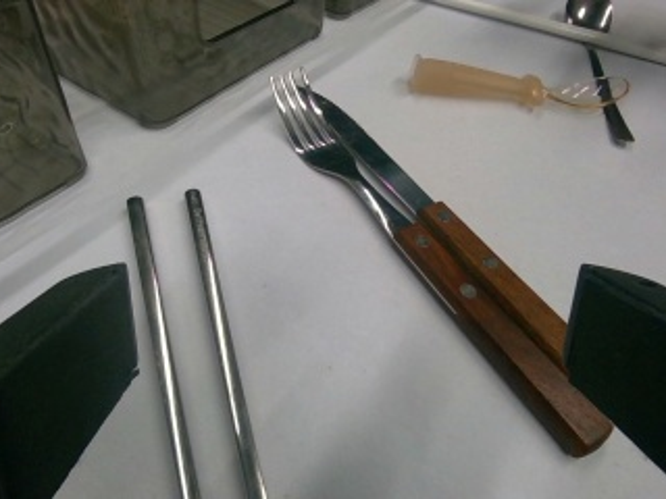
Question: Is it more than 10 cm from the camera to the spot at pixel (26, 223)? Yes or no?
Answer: yes

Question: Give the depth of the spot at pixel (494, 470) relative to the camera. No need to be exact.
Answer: It's roughly 14 cm from the lens.

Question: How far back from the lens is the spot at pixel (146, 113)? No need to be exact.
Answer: Close to 21 cm.

